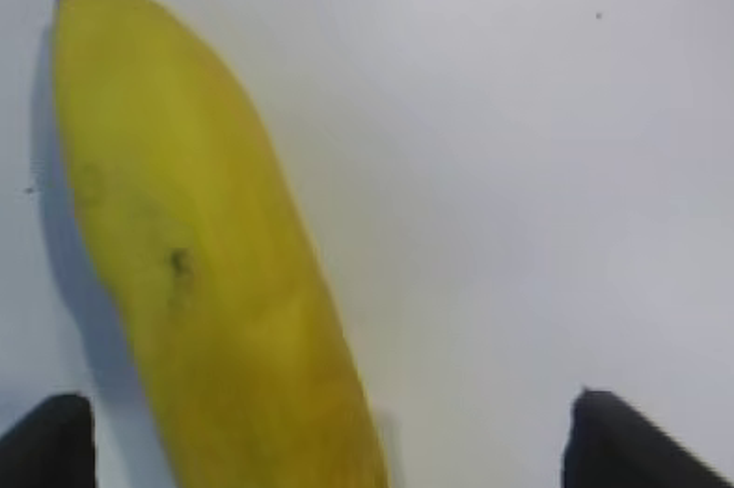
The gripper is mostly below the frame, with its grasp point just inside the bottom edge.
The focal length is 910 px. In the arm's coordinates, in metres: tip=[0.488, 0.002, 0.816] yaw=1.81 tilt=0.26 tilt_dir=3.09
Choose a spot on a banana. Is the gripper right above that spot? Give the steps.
Banana: pixel (230, 358)
Where the gripper would land: (324, 445)
Error right in the image ≈ -0.014 m
Error up in the image ≈ 0.013 m
Image right, in the arm's axes = (cos(yaw), sin(yaw)) = (cos(1.81), sin(1.81)) = (-0.237, 0.972)
Image up, in the arm's axes = (-sin(yaw), cos(yaw)) = (-0.972, -0.237)
Move = error right × image right + error up × image up = -0.014 × (-0.237, 0.972) + 0.013 × (-0.972, -0.237) = (-0.009, -0.017) m
Goal = tip + move = (0.488, 0.002) + (-0.009, -0.017) = (0.479, -0.015) m
Distance to move = √((-0.009)² + (-0.017)²) = 0.019 m
Lined up (within 0.02 m)? 0.019 < 0.02, so yes
